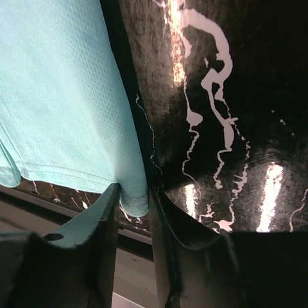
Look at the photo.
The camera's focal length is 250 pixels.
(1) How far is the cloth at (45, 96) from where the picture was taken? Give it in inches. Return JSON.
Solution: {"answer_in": 5.2}
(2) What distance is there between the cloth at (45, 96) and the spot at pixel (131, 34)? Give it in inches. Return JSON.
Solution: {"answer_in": 2.5}
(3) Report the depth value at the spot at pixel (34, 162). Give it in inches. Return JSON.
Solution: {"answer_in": 6.9}
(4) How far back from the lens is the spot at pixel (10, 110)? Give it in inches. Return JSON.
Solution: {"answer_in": 5.9}
